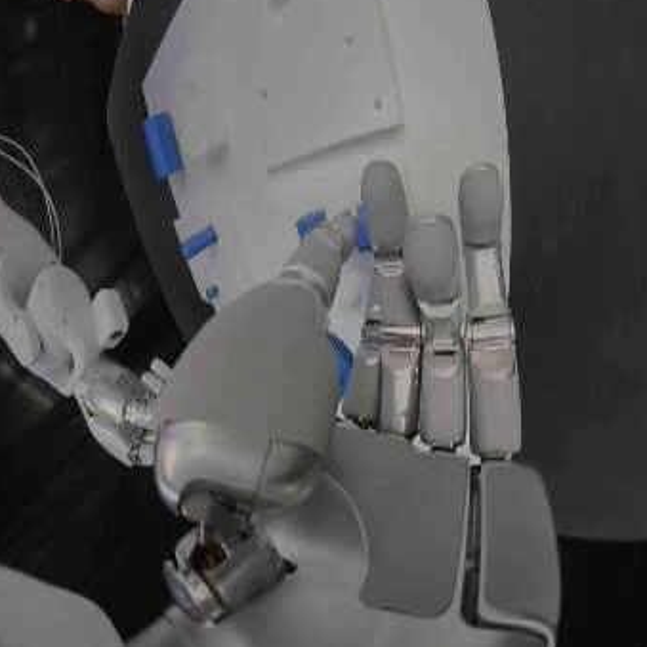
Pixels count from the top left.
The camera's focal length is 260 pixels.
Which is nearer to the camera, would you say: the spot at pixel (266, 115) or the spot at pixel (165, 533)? spot at pixel (266, 115)
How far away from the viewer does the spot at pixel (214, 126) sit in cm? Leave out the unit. 18.1
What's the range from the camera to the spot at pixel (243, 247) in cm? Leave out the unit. 25.0
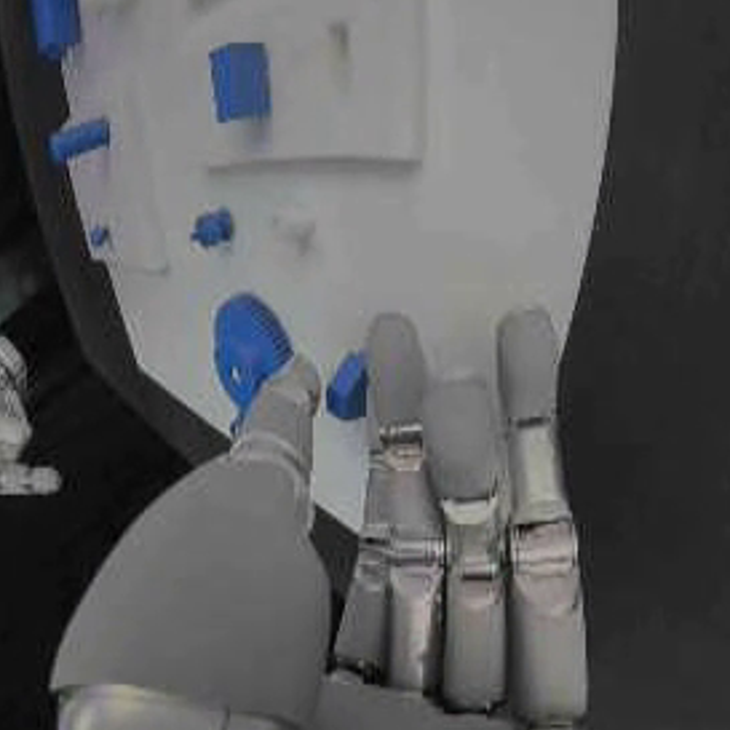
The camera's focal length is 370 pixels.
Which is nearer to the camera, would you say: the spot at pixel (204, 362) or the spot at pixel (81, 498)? spot at pixel (204, 362)
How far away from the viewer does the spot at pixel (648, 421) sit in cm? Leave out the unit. 10.0
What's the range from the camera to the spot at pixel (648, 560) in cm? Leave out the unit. 11.1
